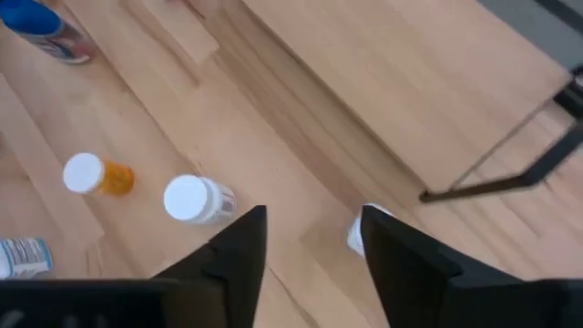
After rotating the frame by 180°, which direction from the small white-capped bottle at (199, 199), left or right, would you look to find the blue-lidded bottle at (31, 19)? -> right
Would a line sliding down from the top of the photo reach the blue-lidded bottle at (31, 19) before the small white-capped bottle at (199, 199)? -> yes
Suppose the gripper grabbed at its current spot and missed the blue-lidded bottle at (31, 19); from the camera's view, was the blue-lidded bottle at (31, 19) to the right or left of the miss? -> left
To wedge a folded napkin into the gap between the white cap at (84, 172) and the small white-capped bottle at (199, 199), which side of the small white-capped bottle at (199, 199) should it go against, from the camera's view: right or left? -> left
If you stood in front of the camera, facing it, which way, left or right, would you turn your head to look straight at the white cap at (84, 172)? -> right
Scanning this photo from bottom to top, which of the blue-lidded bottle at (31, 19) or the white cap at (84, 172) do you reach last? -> the blue-lidded bottle
